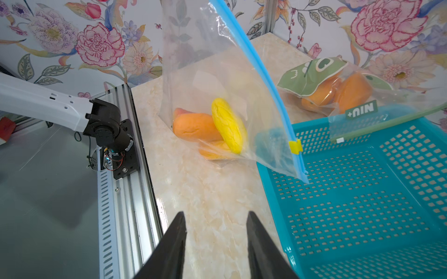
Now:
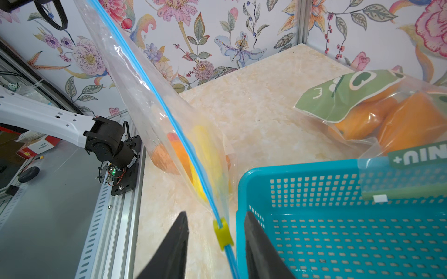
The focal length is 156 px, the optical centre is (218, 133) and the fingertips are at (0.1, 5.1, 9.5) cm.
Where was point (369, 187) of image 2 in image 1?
[333, 135]
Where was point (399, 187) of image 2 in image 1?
[349, 132]
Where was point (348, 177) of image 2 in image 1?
[322, 129]
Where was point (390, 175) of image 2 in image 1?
[344, 125]
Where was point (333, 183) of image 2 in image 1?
[313, 135]
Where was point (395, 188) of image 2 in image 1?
[347, 132]
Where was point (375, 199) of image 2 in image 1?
[337, 141]
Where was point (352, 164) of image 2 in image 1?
[324, 121]
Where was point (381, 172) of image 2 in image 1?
[340, 124]
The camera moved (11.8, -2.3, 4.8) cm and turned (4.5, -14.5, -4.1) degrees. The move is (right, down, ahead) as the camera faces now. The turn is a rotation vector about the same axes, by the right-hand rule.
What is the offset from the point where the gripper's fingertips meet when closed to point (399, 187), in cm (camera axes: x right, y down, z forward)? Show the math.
Match in image 1: (349, 132)
Lens distortion: small
With the camera's turn undone = (349, 132) rotated by (-4.5, 14.5, 4.1) degrees = (437, 160)
Disparity in x = 437 - 399 = 38 px
Pixels from centre = 437 - 218 = 219 px
Depth = (focal length * move right - pixels from centre * move ahead) / disparity = (156 * 11.8 - 219 * 4.8) / 38 = (1840.8 - 1051.2) / 38 = 789.6 / 38 = 20.8 cm
Right of the camera ~ 24.2 cm
Down from the camera ~ 6.8 cm
From the fingertips = (right, down, depth) - fingertips = (24.2, 6.8, 20.8) - (0.1, 5.1, 9.5) = (24.1, 1.7, 11.3) cm
Between the fingers? no
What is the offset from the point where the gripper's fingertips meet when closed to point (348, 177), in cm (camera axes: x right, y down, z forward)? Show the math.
Match in image 1: (322, 129)
Lens distortion: small
With the camera's turn undone = (322, 129) rotated by (-4.5, 14.5, 4.1) degrees = (392, 153)
Disparity in x = 392 - 348 = 44 px
Pixels from centre = 392 - 218 = 174 px
Depth = (focal length * move right - pixels from centre * move ahead) / disparity = (156 * 11.8 - 174 * 4.8) / 44 = (1840.8 - 835.2) / 44 = 1005.6 / 44 = 22.9 cm
Right of the camera ~ 19.2 cm
Down from the camera ~ 6.0 cm
From the fingertips = (right, down, depth) - fingertips = (19.2, 6.0, 22.9) - (0.1, 5.1, 9.5) = (19.1, 0.9, 13.4) cm
Between the fingers? no
